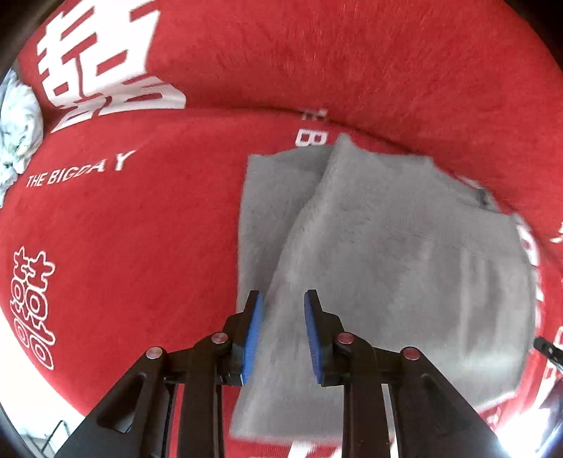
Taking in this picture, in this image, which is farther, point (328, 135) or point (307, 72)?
point (328, 135)

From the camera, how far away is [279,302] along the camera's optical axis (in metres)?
0.120

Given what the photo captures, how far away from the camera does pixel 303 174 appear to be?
0.153 meters

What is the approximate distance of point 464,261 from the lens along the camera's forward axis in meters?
0.138

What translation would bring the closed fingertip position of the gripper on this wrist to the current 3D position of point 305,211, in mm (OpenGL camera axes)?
(15, 52, -7)

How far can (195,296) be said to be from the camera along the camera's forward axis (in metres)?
0.135

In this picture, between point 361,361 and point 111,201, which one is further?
point 111,201

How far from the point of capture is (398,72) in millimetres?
114

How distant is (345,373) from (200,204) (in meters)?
0.145

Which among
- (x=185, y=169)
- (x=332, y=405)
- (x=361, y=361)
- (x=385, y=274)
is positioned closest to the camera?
(x=361, y=361)

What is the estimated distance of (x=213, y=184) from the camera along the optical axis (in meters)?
0.161

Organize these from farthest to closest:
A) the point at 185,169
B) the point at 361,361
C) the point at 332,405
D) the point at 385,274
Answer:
1. the point at 185,169
2. the point at 385,274
3. the point at 332,405
4. the point at 361,361

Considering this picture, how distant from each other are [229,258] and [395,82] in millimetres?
191

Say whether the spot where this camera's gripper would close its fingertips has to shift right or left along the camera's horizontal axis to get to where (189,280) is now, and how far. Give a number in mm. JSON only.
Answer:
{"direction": "left", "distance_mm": 64}

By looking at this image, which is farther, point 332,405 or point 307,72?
point 307,72

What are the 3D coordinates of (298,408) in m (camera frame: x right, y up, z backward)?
(0.009, -0.101, -0.100)

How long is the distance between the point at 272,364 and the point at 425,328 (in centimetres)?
10.8

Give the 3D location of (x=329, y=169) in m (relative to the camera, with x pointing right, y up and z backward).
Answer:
(0.034, 0.050, -0.148)

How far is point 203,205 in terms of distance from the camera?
155 millimetres

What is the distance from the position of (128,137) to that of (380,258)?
0.860 feet

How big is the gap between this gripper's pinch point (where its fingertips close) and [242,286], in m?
0.025

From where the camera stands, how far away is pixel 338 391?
101 mm

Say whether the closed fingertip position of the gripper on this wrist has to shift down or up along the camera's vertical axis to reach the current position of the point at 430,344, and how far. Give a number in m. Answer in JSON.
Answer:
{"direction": "down", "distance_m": 0.041}

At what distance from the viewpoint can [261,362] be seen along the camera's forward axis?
0.358ft

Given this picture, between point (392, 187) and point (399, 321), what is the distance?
99 millimetres

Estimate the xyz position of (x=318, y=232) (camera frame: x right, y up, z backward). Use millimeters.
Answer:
(22, 4, -133)

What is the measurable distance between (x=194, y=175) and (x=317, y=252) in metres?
0.116
